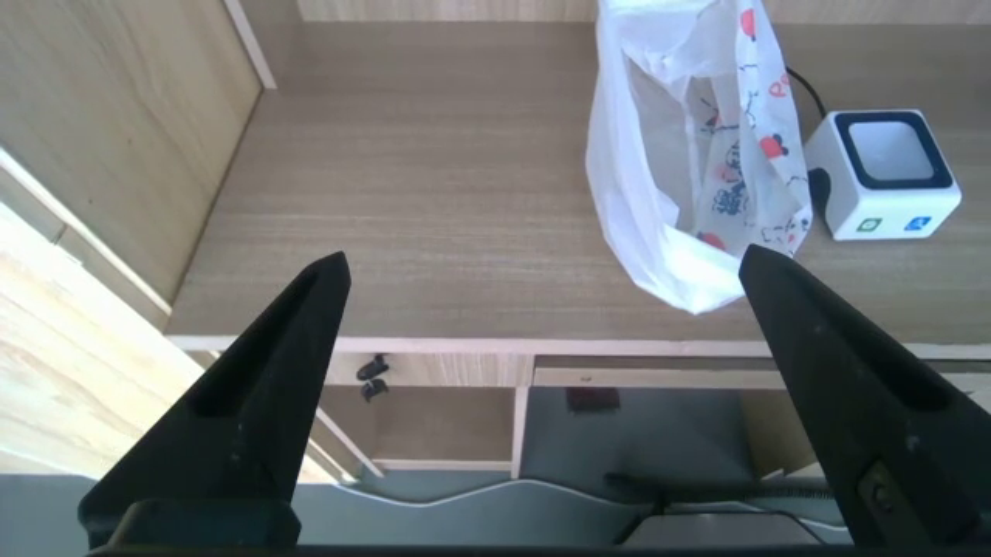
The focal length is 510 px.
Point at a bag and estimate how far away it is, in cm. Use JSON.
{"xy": [692, 155], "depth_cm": 53.2}
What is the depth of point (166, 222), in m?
0.433
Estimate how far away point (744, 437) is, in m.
1.082
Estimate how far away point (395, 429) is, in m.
0.968
